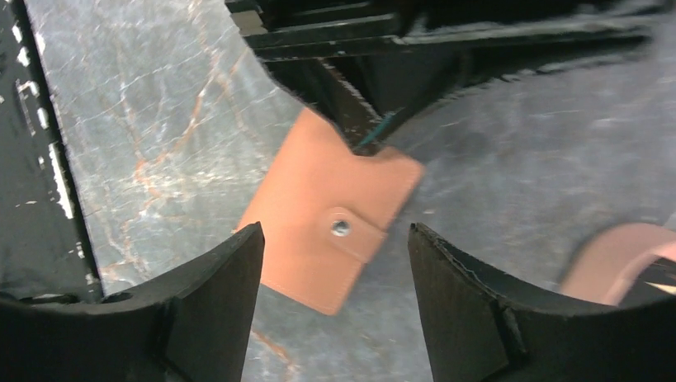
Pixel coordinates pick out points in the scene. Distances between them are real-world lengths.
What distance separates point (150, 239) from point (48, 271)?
71mm

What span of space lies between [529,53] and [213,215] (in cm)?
19.5

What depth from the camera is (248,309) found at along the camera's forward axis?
12.4 cm

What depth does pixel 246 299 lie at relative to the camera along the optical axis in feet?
0.394

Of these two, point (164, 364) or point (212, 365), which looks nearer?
point (164, 364)

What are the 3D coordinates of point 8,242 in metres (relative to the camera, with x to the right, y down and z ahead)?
(-0.207, 0.032, 0.223)

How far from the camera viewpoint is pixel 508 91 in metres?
0.214

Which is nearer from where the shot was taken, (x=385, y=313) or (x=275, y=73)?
(x=275, y=73)

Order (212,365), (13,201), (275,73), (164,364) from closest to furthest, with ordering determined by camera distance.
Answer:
(164,364)
(212,365)
(275,73)
(13,201)

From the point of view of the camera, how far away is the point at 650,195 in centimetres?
23.3

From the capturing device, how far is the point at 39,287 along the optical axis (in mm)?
231

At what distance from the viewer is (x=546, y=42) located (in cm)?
7.5

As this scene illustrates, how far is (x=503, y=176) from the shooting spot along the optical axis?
226 mm

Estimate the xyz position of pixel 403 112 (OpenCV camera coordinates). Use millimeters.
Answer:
(24, -29, 131)

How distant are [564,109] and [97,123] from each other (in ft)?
0.924

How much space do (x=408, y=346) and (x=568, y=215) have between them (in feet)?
0.461

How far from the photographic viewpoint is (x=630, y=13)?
66mm

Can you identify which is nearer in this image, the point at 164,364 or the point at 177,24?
the point at 164,364

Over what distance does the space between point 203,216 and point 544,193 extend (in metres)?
0.219

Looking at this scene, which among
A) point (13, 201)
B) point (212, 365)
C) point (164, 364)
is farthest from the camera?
point (13, 201)

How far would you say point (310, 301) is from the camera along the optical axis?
21.0cm

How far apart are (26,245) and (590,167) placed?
1.189 feet

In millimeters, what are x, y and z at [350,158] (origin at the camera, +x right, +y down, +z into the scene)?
(7, -17, 193)
